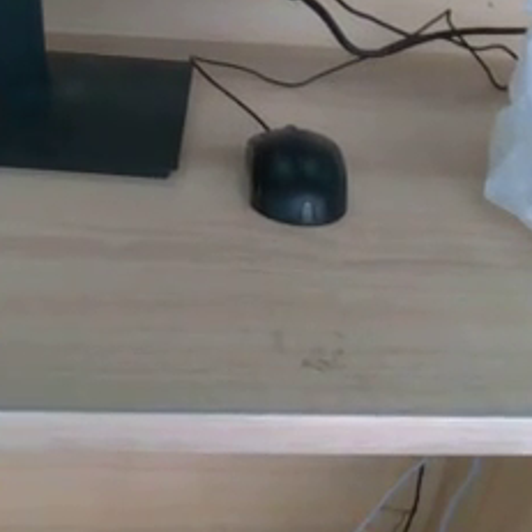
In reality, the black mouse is 5 centimeters wide.
